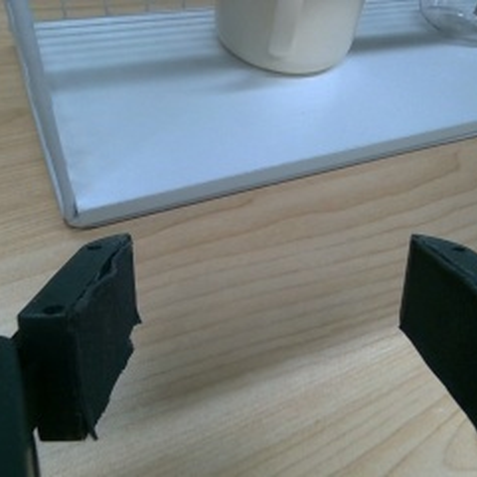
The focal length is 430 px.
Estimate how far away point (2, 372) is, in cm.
6.1
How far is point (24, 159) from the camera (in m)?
0.206
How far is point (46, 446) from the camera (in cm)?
13.5
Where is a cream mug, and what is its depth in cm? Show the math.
Pixel: (289, 34)
Opposite edges: (219, 36), (352, 36)
Span in pixels = 352 - 219 = 133 px
Physical span: about 7.6 cm
Distance from the camera = focal length * physical span / span in pixels = 430 * 7.6 / 133 = 24.6 cm
